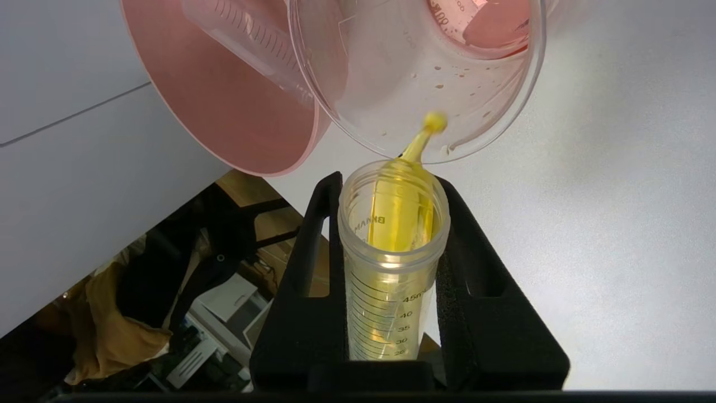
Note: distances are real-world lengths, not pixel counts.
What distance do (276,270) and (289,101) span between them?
2.10m

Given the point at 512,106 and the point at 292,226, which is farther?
the point at 292,226

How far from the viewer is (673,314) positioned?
223 millimetres

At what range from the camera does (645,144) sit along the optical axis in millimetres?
180

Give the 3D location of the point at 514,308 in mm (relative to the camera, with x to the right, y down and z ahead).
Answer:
(33, 23, 74)

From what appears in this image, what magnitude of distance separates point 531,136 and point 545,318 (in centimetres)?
16.0

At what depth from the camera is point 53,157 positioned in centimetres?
35.5

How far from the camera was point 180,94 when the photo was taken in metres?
0.26

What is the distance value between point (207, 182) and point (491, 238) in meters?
0.65

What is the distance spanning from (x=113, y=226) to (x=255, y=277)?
2154 millimetres

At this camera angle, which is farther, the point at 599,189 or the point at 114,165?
the point at 114,165

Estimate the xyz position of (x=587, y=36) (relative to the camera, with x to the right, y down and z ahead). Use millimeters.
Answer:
(109, -76, 167)

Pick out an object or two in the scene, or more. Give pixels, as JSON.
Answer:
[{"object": "beaker", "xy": [417, 79]}, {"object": "yellow tube", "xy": [391, 247]}]

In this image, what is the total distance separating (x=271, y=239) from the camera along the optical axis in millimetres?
1806

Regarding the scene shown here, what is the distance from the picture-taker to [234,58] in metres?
0.27

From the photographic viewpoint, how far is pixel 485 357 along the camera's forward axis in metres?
0.07

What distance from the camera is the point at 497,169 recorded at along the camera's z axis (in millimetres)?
234

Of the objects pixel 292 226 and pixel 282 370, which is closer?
pixel 282 370
